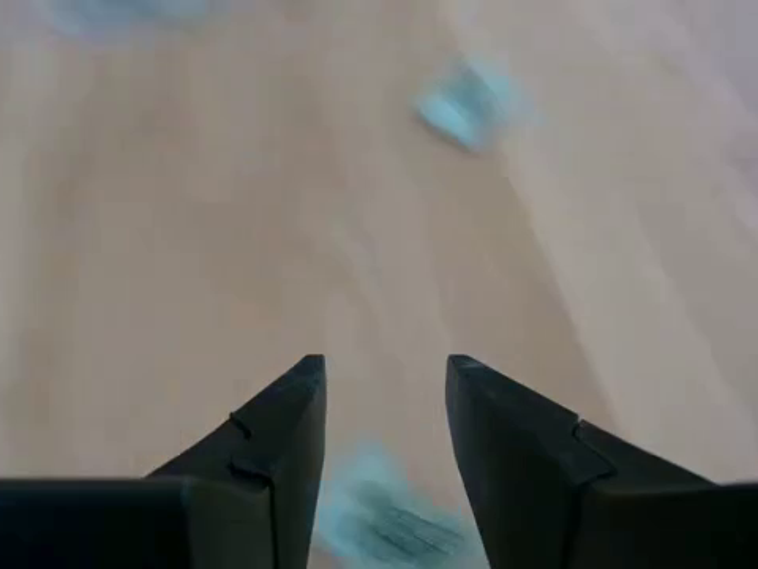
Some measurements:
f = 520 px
### Work out how far the blurred packet at (381, 516) is from the camera's viewpoint. In mm, please. Spell it out.
one hundred fifty-one millimetres

### Up-down offset from the TCP line to the blurred packet at (381, 516), per the wrist camera? In mm, please. Spell it out.
sixty millimetres down

